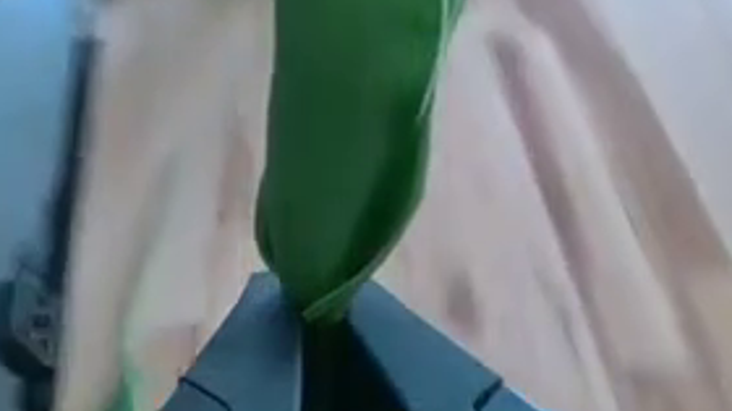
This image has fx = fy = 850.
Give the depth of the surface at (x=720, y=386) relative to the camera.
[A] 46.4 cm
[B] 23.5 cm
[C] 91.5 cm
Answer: A
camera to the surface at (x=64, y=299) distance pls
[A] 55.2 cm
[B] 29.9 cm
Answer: A
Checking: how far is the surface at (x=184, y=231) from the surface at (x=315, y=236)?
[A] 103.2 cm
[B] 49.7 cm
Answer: B
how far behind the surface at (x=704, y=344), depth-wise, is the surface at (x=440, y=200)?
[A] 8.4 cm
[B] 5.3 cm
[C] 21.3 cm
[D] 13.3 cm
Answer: A
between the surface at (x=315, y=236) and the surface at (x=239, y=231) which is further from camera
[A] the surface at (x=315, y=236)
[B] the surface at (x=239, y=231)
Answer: B
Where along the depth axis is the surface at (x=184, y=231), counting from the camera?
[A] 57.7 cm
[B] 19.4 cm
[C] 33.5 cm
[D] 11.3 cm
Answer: A
